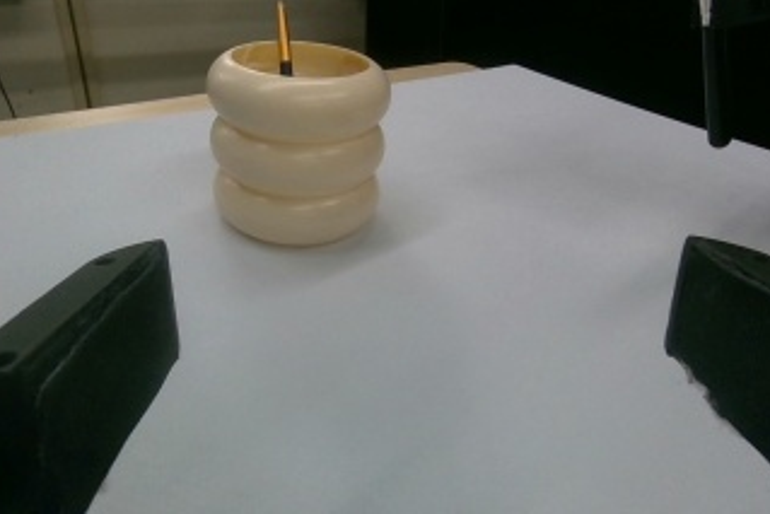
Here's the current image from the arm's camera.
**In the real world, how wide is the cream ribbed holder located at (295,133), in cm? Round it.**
10 centimetres

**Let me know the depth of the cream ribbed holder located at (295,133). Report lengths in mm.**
266 millimetres

